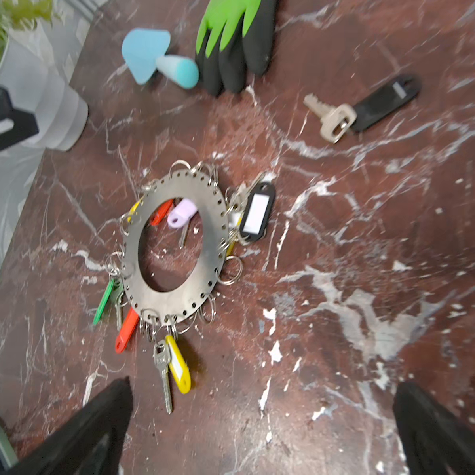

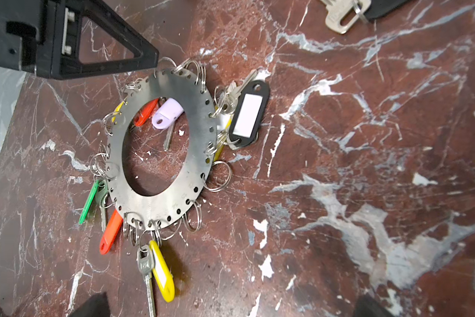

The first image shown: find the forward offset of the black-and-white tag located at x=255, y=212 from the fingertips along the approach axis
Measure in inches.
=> 5.5 inches
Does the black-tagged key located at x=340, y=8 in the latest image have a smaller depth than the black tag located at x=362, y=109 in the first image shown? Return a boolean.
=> True
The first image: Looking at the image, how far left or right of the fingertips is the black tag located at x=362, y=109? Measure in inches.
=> Right 3.0 inches
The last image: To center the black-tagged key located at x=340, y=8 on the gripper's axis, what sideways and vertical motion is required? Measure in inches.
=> Right 3.0 inches and up 3.9 inches
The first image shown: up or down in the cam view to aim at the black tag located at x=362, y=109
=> Up
